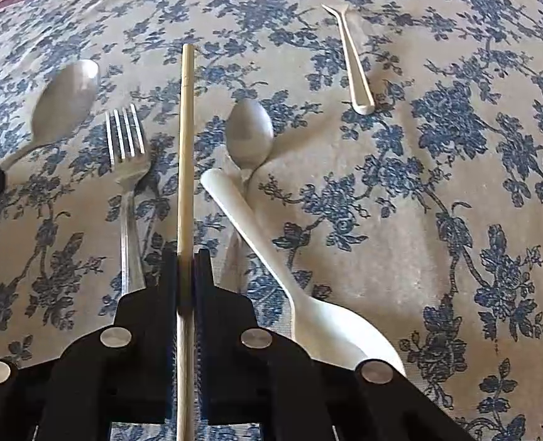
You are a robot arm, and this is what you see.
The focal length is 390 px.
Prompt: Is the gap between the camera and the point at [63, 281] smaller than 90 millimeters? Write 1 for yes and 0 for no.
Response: 0

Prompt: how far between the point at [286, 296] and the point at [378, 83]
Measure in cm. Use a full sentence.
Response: In the real scene, the point at [286, 296] and the point at [378, 83] are separated by 15.9 centimeters, point to point.

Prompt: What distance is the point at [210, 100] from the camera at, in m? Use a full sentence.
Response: From the lens, the point at [210, 100] is about 0.262 meters away.

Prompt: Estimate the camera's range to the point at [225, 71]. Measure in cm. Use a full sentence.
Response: In this image, the depth of the point at [225, 71] is roughly 28.0 centimeters.

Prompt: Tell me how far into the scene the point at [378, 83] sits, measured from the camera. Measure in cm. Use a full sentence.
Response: The camera is separated from the point at [378, 83] by 24.6 centimeters.

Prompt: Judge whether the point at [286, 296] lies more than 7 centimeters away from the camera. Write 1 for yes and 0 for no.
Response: 1

